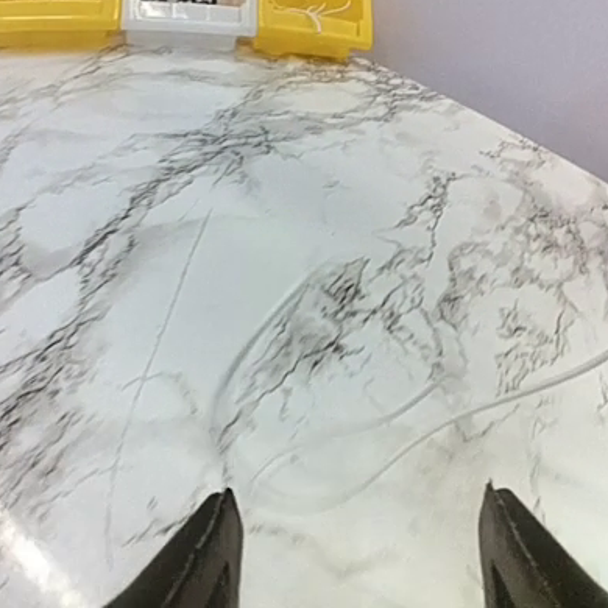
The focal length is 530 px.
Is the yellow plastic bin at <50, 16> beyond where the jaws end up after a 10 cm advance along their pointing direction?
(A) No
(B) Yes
B
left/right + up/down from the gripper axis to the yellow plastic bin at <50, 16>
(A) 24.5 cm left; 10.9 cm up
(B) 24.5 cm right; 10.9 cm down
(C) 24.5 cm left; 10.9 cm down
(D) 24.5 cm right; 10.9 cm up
A
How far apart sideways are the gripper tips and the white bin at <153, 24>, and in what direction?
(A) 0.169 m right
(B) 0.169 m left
B
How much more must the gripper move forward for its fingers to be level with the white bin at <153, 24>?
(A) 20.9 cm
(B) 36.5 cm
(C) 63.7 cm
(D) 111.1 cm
B
